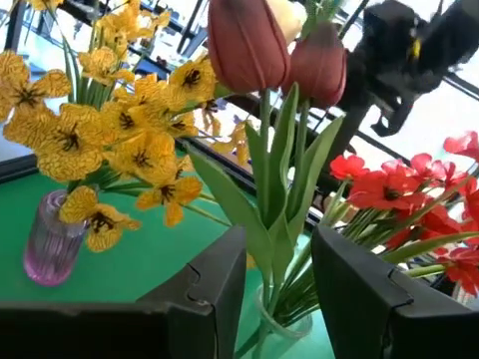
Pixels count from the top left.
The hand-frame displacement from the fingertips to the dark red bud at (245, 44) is 0.8 cm left, 6.5 cm up and 6.5 cm forward.
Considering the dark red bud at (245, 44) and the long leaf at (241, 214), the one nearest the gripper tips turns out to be the long leaf.
